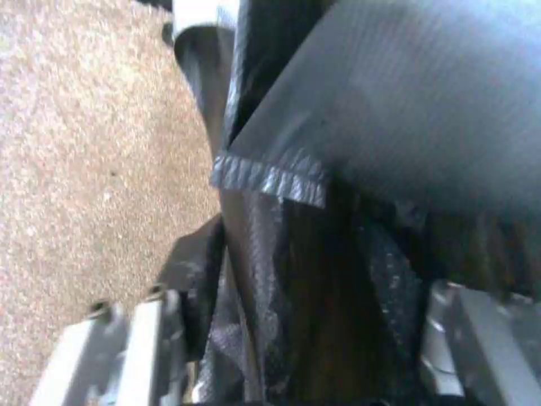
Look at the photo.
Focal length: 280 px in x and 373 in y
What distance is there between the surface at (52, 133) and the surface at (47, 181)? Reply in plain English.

roughly 4.4 centimetres

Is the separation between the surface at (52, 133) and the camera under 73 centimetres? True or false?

True.

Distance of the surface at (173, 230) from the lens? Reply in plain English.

About 34.1 centimetres from the camera.

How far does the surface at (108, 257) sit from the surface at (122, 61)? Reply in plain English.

It's about 19.4 centimetres.

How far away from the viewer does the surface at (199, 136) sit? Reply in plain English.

That's 37.8 centimetres.

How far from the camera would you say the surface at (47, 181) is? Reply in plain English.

The depth is 30.7 centimetres.

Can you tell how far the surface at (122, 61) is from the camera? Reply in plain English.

Its depth is about 36.2 centimetres.

